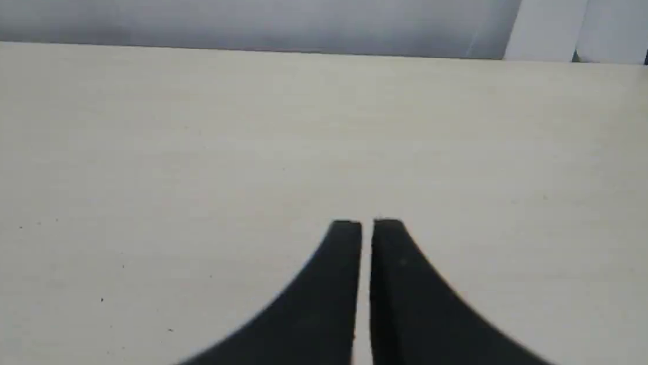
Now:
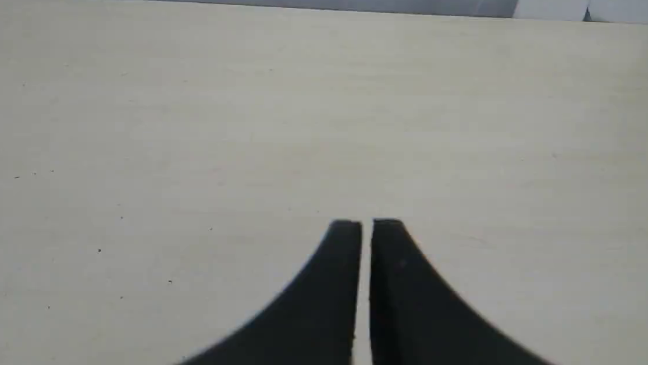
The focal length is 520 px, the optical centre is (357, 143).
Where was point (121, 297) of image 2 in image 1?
[124, 350]
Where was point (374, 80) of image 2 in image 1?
[371, 123]
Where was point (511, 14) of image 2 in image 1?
[501, 55]
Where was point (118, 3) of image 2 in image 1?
[121, 49]
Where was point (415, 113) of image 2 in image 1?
[411, 157]
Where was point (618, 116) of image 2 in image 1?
[608, 158]
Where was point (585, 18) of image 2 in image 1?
[574, 59]
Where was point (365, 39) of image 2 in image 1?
[361, 82]
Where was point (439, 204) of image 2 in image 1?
[435, 250]
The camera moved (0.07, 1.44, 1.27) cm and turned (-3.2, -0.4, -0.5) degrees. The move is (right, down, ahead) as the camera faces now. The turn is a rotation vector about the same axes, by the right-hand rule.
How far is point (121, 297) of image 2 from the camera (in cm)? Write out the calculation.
In image 1: (124, 350)
Lens distortion: small
Corrected for the turn = (124, 350) rotated by (3.2, 0.4, 0.5) degrees = (131, 315)
Parallax in y = 315 - 297 = 18 px
Pixels from centre = 315 - 143 = 172 px
Depth = (focal length * move down - pixels from centre * move ahead) / parallax = (520 * 1.44 - 172 * 1.27) / 18 = (748.8 - 218.44) / 18 = 530.36 / 18 = 29.5 cm
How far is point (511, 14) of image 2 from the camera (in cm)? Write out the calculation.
In image 1: (501, 55)
Lens distortion: small
Corrected for the turn = (501, 55) rotated by (3.2, 0.4, 0.5) degrees = (507, 26)
Parallax in y = 26 - 14 = 12 px
Pixels from centre = 26 - 143 = -117 px
Depth = (focal length * move down - pixels from centre * move ahead) / parallax = (520 * 1.44 - (-117) * 1.27) / 12 = (748.8 - (-148.59)) / 12 = 897.39 / 12 = 74.8 cm
